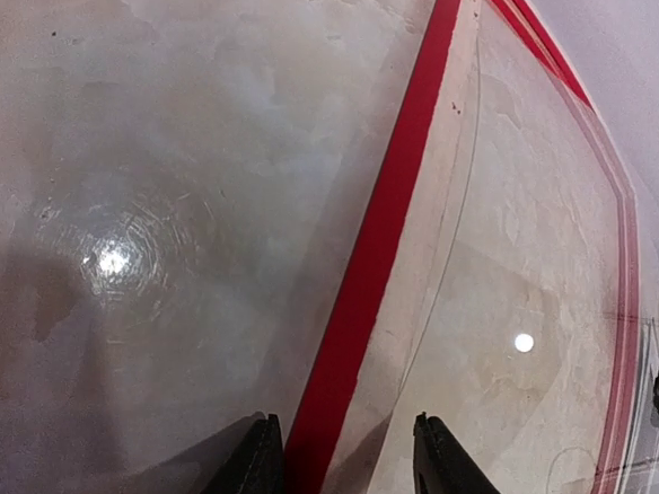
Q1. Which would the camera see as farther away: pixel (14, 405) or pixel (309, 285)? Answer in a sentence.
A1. In terms of distance to the camera, between pixel (14, 405) and pixel (309, 285) the larger belongs to pixel (309, 285).

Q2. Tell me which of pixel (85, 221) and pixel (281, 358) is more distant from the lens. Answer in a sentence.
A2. Between pixel (85, 221) and pixel (281, 358), the greater distance from the camera belongs to pixel (281, 358).

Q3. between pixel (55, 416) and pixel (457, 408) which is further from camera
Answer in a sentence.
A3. Between pixel (55, 416) and pixel (457, 408), the object deeper in the scene is pixel (457, 408).

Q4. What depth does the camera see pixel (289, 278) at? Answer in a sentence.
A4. Along the camera's viewing axis, pixel (289, 278) is 11.0cm out.

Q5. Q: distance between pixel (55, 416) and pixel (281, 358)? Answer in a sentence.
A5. The segment joining pixel (55, 416) and pixel (281, 358) has a length of 6.1cm.

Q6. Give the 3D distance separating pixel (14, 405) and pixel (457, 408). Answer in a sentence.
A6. The segment joining pixel (14, 405) and pixel (457, 408) has a length of 14.9cm.

